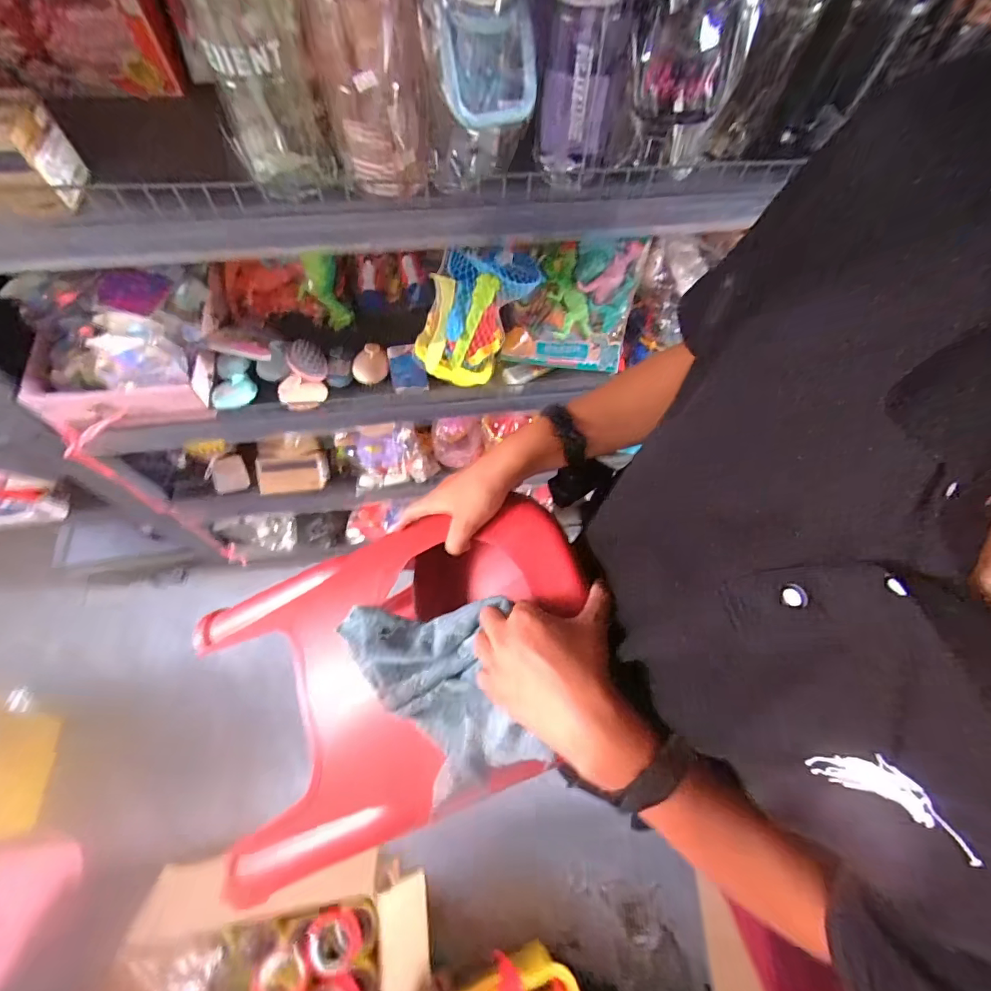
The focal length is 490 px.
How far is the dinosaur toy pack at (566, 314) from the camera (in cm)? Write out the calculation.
Edge pixels: (500, 357), (649, 240)
Actual size ≈ 34.8 cm
Size in the image = sqrt((649 - 500)^2 + (357 - 240)^2) = 189 px
Depth = focal length * actual size / size in the image = 490 * 34.8 / 189 = 90.2 cm
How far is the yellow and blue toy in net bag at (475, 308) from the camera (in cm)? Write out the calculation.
Edge pixels: (504, 248), (441, 381)
Actual size ≈ 25.7 cm
Size in the image = sqrt((504 - 441)^2 + (381 - 248)^2) = 147 px
Depth = focal length * actual size / size in the image = 490 * 25.7 / 147 = 85.7 cm
